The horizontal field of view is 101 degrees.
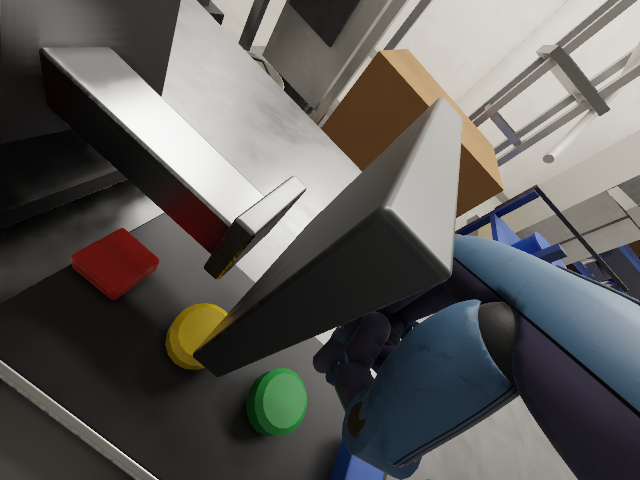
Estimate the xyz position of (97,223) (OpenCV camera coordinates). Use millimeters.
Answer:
(-177, -13, 211)

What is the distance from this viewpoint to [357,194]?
8.8 cm

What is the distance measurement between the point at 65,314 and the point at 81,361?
29 millimetres

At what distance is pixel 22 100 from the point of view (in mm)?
136

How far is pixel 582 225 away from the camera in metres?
2.209

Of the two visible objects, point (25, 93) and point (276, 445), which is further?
point (276, 445)

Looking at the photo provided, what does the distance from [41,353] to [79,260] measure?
0.166 feet

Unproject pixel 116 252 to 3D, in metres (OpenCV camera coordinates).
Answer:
(-0.125, 0.008, 0.163)

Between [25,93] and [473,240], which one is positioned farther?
[25,93]

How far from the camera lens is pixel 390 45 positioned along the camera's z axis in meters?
2.020

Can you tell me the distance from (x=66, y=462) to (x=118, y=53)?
0.764 feet

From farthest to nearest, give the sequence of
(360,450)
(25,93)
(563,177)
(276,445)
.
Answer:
(563,177) → (276,445) → (25,93) → (360,450)

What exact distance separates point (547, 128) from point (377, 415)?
279.1 cm

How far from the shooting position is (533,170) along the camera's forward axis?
15.600ft

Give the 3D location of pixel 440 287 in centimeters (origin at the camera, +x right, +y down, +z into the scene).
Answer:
(6.5, 2.5, 14.2)

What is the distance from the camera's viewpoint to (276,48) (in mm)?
1876

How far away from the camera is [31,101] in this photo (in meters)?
0.139

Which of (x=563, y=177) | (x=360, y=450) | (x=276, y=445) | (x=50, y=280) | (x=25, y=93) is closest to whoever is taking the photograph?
(x=360, y=450)

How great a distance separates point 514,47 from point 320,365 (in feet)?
18.690

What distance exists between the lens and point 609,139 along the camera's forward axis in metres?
4.136

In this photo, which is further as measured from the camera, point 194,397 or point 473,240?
point 194,397

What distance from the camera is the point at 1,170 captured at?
0.544 ft

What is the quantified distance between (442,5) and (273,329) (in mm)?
5742
